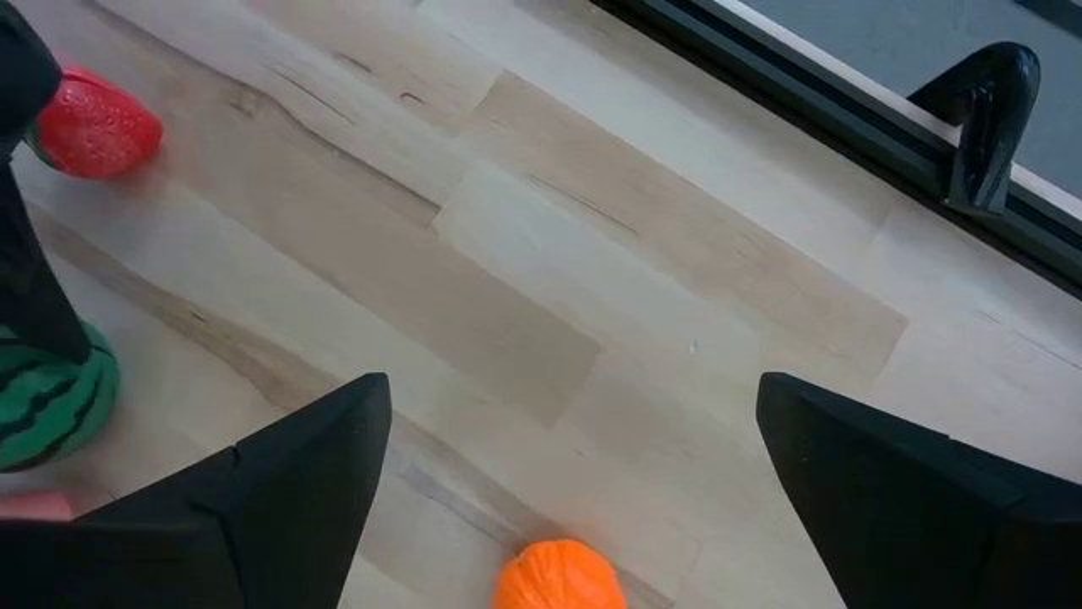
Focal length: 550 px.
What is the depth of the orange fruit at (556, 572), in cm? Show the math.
Real span ≈ 4.6 cm
Edges: (499, 572), (617, 572)
Apparent span = 617 − 499 = 118 px
Depth = focal length × real span / apparent span = 550 × 4.6 / 118 = 21.4 cm
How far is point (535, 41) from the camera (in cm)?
26.8
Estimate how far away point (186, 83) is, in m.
0.261
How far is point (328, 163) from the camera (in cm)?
25.7
